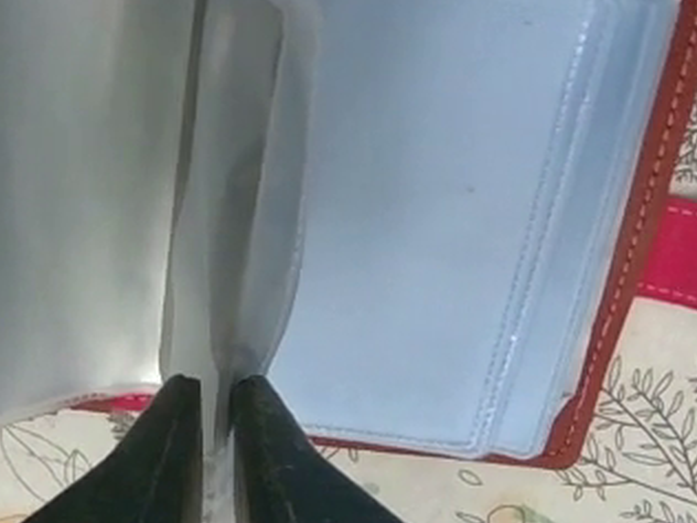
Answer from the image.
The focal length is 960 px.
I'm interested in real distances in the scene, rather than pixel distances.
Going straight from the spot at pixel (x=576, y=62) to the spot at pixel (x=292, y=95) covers 5.9 cm.
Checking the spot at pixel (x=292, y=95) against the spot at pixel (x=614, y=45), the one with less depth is the spot at pixel (x=292, y=95).
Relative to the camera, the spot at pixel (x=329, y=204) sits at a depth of 18.3 cm.
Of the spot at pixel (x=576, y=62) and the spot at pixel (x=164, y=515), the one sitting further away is the spot at pixel (x=576, y=62).
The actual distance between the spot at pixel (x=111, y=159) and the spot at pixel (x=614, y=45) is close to 9.2 cm.
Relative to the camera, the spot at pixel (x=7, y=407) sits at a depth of 18.3 cm.
